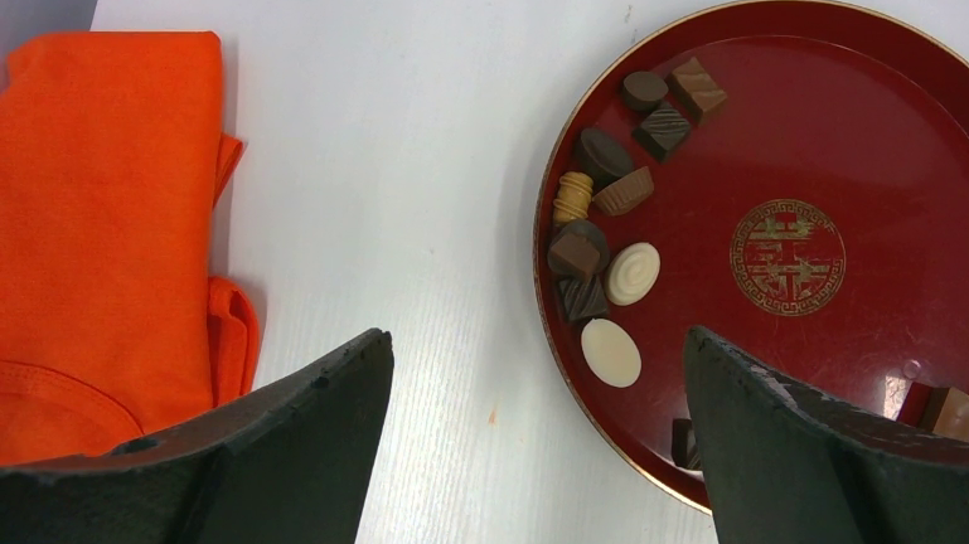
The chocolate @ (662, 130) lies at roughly 31.5 cm from the camera.
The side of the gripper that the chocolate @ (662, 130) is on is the right.
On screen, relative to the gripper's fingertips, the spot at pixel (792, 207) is higher.
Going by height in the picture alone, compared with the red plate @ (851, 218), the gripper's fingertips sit lower.
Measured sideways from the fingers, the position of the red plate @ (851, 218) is 18.9 cm to the right.
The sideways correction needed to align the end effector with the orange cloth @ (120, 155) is 23.5 cm to the left.
